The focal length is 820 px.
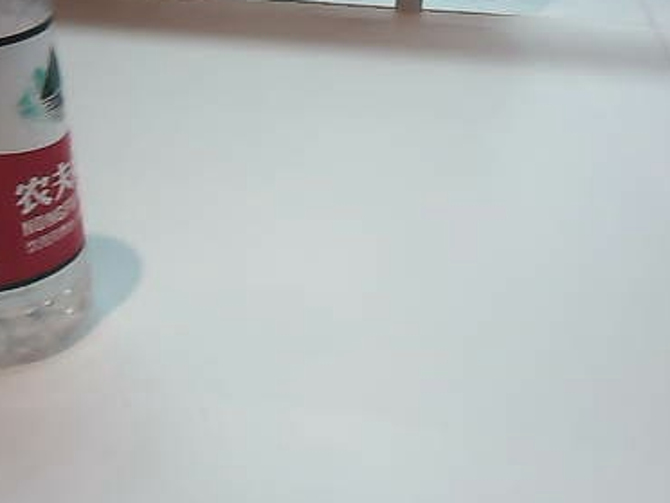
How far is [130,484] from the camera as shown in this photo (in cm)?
27.5

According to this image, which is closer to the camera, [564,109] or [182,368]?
[182,368]

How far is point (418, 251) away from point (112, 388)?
0.16 meters

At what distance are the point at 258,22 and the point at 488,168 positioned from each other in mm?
285

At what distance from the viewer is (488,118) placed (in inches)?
20.80

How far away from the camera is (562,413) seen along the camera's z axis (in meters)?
0.31

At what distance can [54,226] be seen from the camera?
303 millimetres

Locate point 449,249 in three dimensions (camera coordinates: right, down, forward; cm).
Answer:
(5.6, -0.1, 40.0)

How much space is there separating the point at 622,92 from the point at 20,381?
0.44 m

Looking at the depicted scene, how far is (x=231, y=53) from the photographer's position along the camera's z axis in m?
0.61

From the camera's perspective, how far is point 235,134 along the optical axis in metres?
0.50

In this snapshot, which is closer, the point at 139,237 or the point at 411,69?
the point at 139,237

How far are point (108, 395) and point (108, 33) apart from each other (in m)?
0.40

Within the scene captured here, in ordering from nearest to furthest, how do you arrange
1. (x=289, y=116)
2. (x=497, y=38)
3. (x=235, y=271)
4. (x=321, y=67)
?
(x=235, y=271), (x=289, y=116), (x=321, y=67), (x=497, y=38)

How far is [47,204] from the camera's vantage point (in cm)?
29.7

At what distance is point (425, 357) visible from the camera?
334 millimetres

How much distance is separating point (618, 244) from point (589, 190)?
5.4 cm

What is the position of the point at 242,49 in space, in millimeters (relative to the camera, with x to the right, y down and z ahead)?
(-70, -152, 616)

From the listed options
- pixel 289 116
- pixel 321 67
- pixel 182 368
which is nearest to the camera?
pixel 182 368

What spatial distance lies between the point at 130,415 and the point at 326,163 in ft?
0.70

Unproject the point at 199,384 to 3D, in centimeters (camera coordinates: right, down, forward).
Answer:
(-5.3, 5.2, 31.5)

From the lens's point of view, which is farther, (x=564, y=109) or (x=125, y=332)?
(x=564, y=109)

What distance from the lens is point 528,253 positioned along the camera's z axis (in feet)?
1.31
